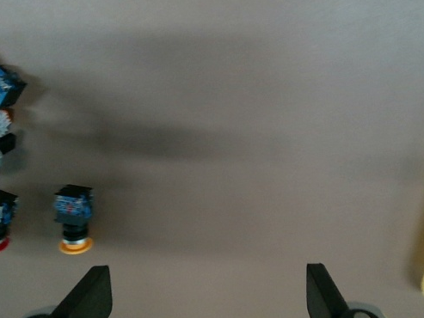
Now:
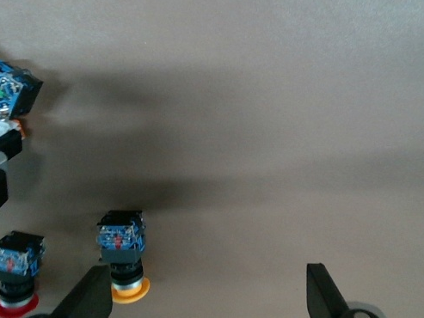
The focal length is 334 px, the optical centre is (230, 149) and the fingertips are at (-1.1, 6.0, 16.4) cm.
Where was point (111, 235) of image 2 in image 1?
[64, 202]
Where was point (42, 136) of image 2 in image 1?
[23, 122]
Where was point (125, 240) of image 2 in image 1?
[74, 208]
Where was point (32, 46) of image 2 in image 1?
[21, 57]
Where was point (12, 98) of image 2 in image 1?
[1, 95]
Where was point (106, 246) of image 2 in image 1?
[60, 210]
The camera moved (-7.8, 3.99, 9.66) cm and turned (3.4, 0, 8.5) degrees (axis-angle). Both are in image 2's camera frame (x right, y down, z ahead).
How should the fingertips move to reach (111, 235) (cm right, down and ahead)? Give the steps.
Same point in image 1: (64, 202)
Lens distortion: small
With the camera's turn undone = (64, 202) rotated by (-3.4, 0, -8.5) degrees = (73, 247)
Shift in x = 73 - 111 = -38 px
Pixels from centre = 73 - 230 = -157 px
Depth = (focal length · move right - pixels from centre · move ahead) / shift = (334 · (-7.8) - (-157) · 9.66) / (-38) = (-2605.2 - (-1516.62)) / (-38) = -1088.58 / (-38) = 28.6 cm
Right of the camera = (x - centre x) · depth / focal length = (111 - 230) · 28.6 / 334 = -10.2 cm
Down from the camera = (y - centre y) · depth / focal length = (235 - 149) · 28.6 / 334 = 7.4 cm
From the fingertips = (right, down, depth) - fingertips = (-10.2, 7.4, 28.6) - (-1.1, 6.0, 16.4) = (-9.1, 1.4, 12.2) cm
Between the fingers? no
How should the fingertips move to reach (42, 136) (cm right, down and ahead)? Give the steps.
Same point in image 1: (23, 122)
Lens distortion: small
With the camera's turn undone = (23, 122) rotated by (-3.4, 0, -8.5) degrees = (23, 173)
Shift in y = 173 - 136 = 37 px
Pixels from centre = 173 - 149 = 24 px
Depth = (focal length · move down - pixels from centre · move ahead) / shift = (334 · 3.99 - 24 · 9.66) / 37 = (1332.66 - 231.84) / 37 = 1100.82 / 37 = 29.8 cm
Right of the camera ≈ -17.0 cm
Down from the camera ≈ -1.2 cm
From the fingertips = (right, down, depth) - fingertips = (-17.0, -1.2, 29.8) - (-1.1, 6.0, 16.4) = (-15.9, -7.2, 13.4) cm
Between the fingers? no
